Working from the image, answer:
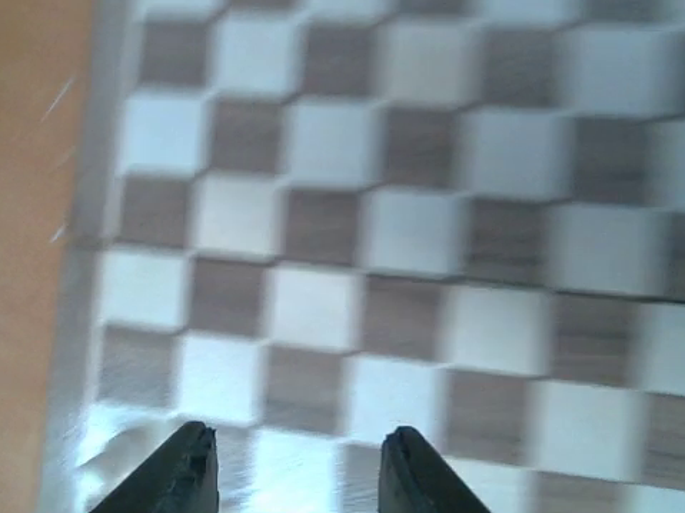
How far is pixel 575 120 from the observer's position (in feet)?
0.622

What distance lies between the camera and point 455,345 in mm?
189

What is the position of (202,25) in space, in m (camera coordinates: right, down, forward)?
(-0.052, -0.086, 0.202)

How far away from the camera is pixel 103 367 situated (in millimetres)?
198

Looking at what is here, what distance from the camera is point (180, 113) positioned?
201 mm

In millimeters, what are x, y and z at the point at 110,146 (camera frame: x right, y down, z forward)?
(-86, -41, 202)

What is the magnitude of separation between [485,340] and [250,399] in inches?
3.23

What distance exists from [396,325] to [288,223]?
5.1 cm

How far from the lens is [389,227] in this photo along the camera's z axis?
193 millimetres

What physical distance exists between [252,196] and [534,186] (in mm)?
95

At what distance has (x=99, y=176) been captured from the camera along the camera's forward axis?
0.202m

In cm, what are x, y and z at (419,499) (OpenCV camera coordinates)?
(0.9, 3.0, 6.9)

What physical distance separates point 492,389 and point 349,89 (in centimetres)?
11.2

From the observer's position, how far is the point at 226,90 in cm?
20.0

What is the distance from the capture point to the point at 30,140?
0.231 metres

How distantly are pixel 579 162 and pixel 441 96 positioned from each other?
0.164ft

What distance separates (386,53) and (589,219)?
8.8 centimetres

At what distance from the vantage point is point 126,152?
20.2 centimetres
